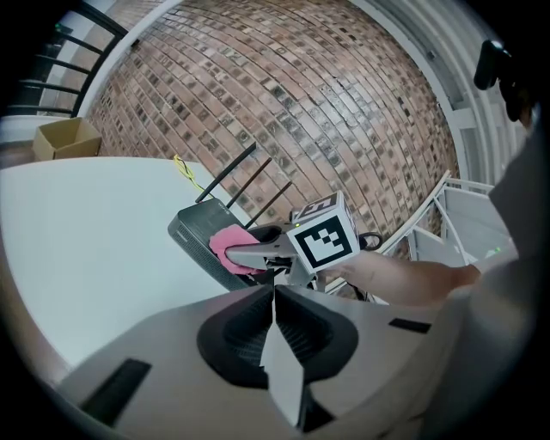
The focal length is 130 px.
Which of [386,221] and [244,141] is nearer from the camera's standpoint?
[244,141]

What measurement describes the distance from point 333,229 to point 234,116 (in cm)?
60.6

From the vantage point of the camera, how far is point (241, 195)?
568mm

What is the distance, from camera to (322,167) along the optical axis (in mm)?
533

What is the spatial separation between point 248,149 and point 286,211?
1.189 feet

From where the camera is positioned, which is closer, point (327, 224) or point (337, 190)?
point (327, 224)

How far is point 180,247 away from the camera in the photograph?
202mm

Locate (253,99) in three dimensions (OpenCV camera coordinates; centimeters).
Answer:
(-8.6, -50.6, 44.4)

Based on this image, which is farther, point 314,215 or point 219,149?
point 219,149

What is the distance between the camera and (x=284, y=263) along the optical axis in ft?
0.59

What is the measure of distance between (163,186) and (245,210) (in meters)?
0.36

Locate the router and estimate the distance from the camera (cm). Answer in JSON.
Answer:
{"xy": [192, 236], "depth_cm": 19.4}

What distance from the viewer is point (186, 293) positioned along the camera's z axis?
159 mm

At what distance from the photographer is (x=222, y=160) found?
0.52 meters

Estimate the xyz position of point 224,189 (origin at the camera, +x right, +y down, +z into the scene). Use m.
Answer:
(-0.221, -0.121, 0.557)

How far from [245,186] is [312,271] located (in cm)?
29.0

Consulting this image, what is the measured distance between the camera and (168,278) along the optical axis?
0.492ft

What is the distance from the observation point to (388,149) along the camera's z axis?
49.7 cm
